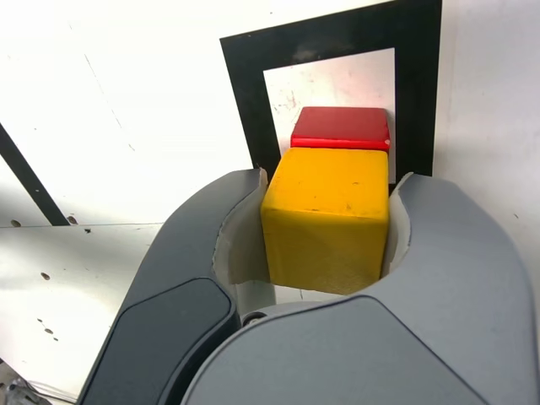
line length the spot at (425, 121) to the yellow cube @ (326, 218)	9.2 centimeters
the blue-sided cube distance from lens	not in frame
